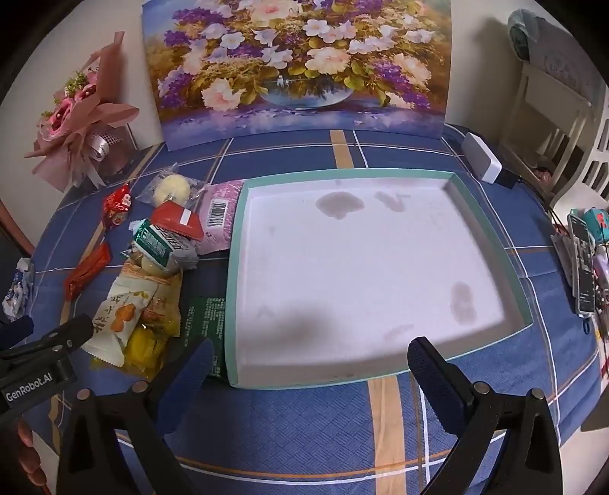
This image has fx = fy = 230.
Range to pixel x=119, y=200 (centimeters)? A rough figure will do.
27 centimeters
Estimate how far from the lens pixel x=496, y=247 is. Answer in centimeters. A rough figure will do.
21 centimeters
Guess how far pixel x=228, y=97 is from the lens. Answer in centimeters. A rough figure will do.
33 centimeters
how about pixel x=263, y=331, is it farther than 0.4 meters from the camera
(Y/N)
N
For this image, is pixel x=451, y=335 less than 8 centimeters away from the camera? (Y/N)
N
